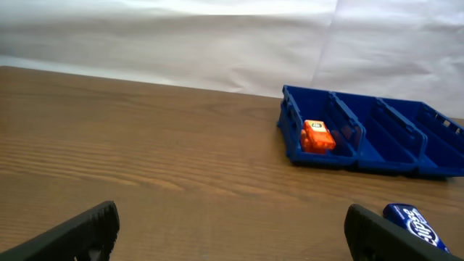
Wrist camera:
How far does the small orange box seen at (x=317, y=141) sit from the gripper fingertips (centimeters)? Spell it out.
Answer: thirty-two centimetres
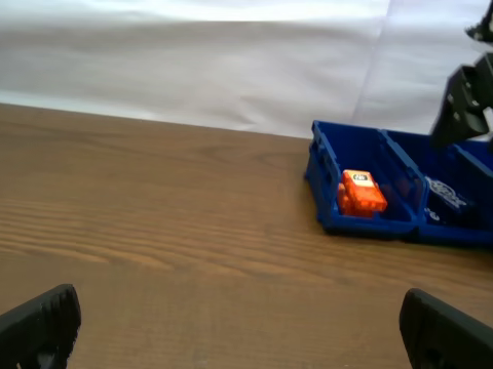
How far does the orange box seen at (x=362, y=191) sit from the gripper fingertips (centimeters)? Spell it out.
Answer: thirty-four centimetres
